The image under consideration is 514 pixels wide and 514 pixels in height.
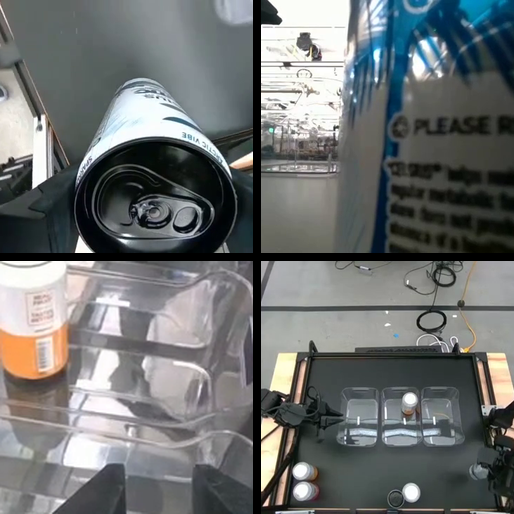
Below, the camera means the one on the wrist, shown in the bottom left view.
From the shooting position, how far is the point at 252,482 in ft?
0.881

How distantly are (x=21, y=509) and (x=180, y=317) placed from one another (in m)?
0.292

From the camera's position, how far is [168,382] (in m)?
0.454

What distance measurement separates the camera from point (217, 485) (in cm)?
9.2

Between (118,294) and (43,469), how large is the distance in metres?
0.267

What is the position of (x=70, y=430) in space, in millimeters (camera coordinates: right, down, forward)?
(-36, 29, 290)

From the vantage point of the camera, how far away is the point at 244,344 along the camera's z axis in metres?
0.371

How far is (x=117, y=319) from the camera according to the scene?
515mm

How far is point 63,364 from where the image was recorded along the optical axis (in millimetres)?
434

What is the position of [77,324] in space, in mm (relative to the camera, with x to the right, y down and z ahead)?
(-55, -69, 503)

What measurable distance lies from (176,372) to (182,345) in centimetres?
4.2

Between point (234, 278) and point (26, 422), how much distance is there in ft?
0.772

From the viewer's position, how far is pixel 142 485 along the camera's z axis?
36.7 centimetres

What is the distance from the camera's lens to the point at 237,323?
0.413 m

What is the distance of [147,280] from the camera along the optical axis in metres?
0.556

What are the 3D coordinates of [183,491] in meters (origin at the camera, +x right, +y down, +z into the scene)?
(0.047, 0.086, 0.366)
